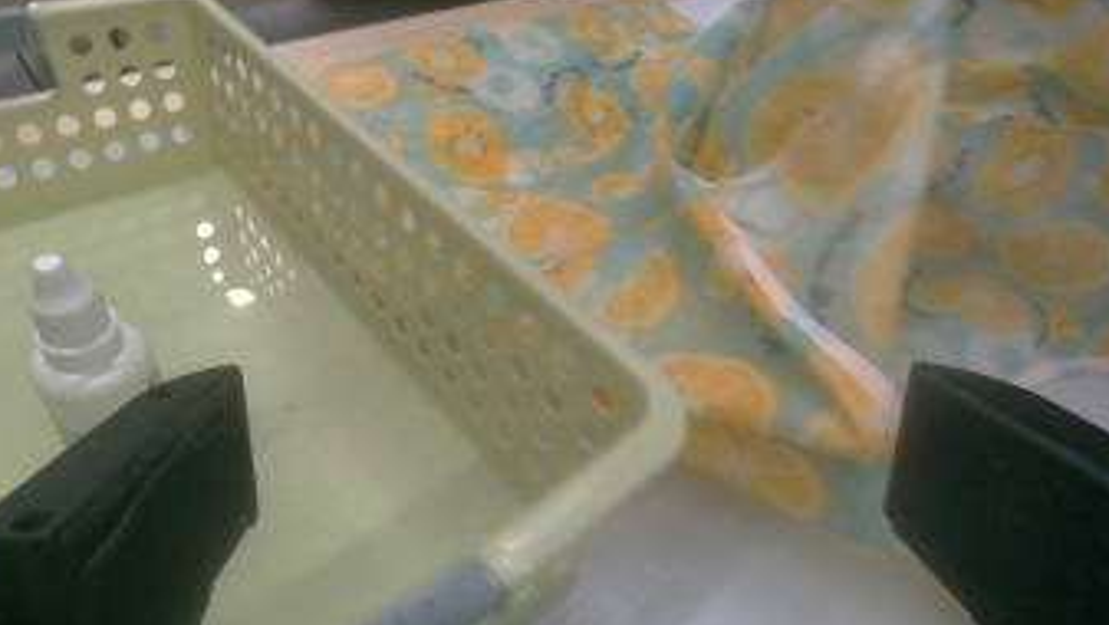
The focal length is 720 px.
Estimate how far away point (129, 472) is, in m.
0.066
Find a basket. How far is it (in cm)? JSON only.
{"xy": [462, 422], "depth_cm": 25.2}
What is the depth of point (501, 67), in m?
0.417
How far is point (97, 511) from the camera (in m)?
0.060
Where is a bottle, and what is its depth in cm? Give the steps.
Position in the image: (90, 356)
Edge pixels: (29, 368), (110, 310)
Apparent size = sqrt((110 - 29)^2 + (368 - 310)^2) = 100 px
True size ≈ 2.8 cm
Distance from the camera = focal length * true size / apparent size = 720 * 2.8 / 100 = 20.2 cm
